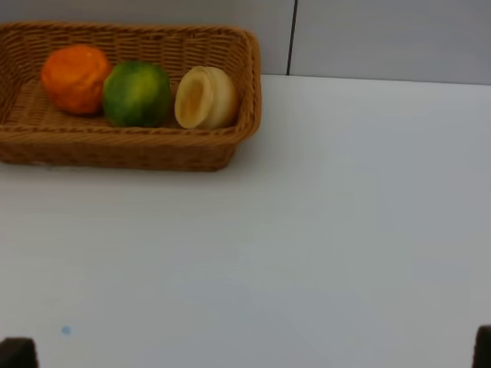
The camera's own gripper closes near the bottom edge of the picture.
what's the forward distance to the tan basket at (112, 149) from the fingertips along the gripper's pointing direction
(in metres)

about 0.39 metres

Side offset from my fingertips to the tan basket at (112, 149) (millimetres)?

119 millimetres to the left

